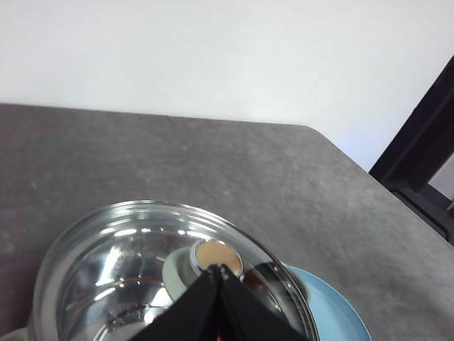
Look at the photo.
Operator: Splitting the picture with one vertical line so the knob at [213, 256] and the lid at [112, 276] land on different sides, which side gets the knob at [213, 256]: left or right?
Robot: right
Operator: If the wrist rolled 180 degrees so the camera is upside down, would the lid at [112, 276] show up to the left or right of the knob at [213, 256]?
Robot: right
